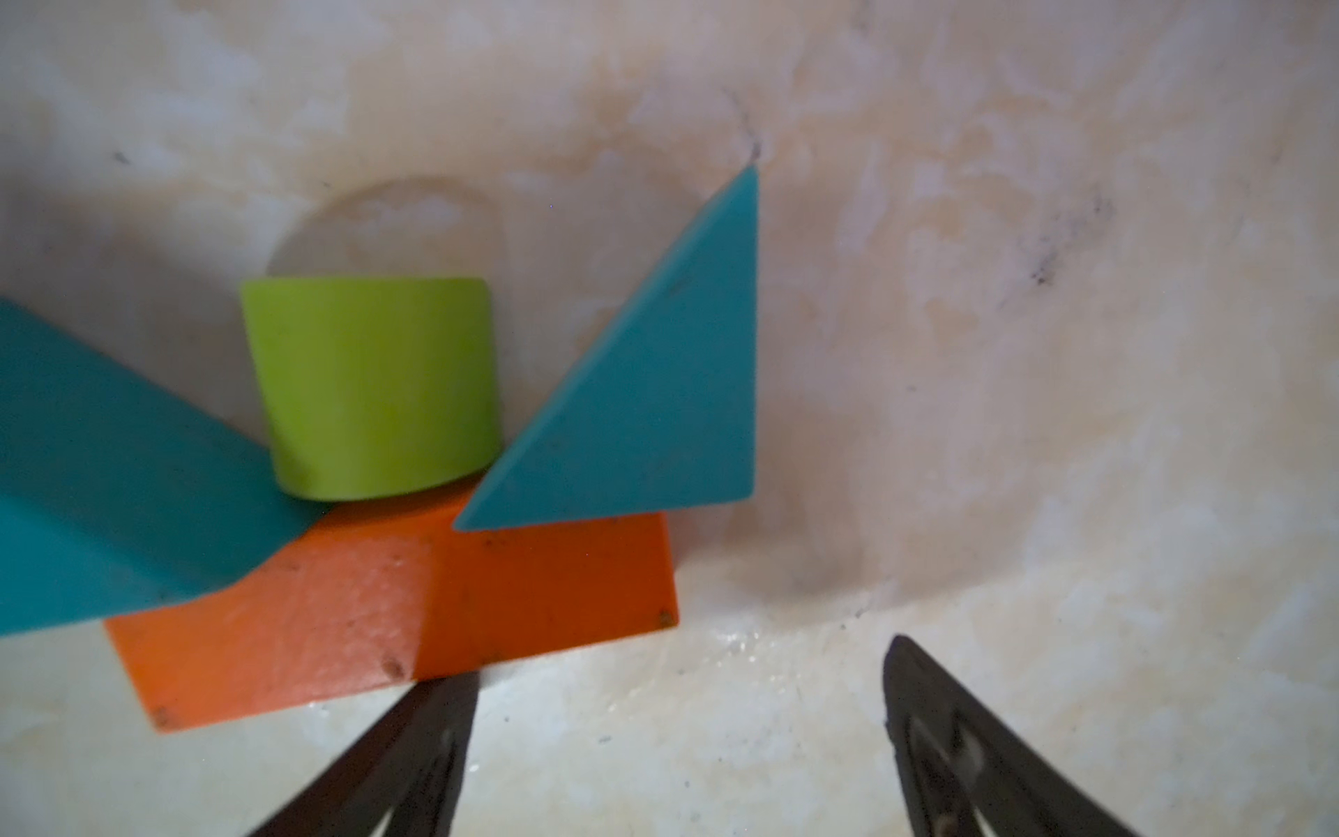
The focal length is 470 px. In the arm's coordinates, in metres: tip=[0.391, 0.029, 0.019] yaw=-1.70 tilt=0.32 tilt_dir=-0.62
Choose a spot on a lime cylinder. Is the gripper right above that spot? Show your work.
Lime cylinder: pixel (374, 388)
Spot straight below the gripper: (665, 652)
Gap right in the picture ≈ -0.045 m
Gap up in the picture ≈ 0.058 m
Picture right, in the arm's axes = (cos(yaw), sin(yaw)) = (cos(-1.70), sin(-1.70)) = (-0.129, -0.992)
Picture up, in the arm's axes = (-sin(yaw), cos(yaw)) = (0.992, -0.129)
Move = gap right * picture right + gap up * picture up = -0.045 * (-0.129, -0.992) + 0.058 * (0.992, -0.129) = (0.063, 0.037) m
New position = tip + move = (0.391, 0.029) + (0.063, 0.037) = (0.454, 0.066) m
Distance to move = sqrt(0.063^2 + 0.037^2) = 0.073 m
Lined up (within 0.02 m)? 0.073 >= 0.02, so no
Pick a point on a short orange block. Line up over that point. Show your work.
Short orange block: pixel (506, 595)
Spot straight below the gripper: (665, 652)
Gap right in the picture ≈ -0.029 m
Gap up in the picture ≈ 0.024 m
Picture right, in the arm's axes = (cos(yaw), sin(yaw)) = (cos(-1.70), sin(-1.70)) = (-0.129, -0.992)
Picture up, in the arm's axes = (-sin(yaw), cos(yaw)) = (0.992, -0.129)
Move = gap right * picture right + gap up * picture up = -0.029 * (-0.129, -0.992) + 0.024 * (0.992, -0.129) = (0.028, 0.026) m
New position = tip + move = (0.391, 0.029) + (0.028, 0.026) = (0.419, 0.055) m
Distance to move = sqrt(0.028^2 + 0.026^2) = 0.038 m
Already lined up (within 0.02 m)? 0.038 >= 0.02, so no
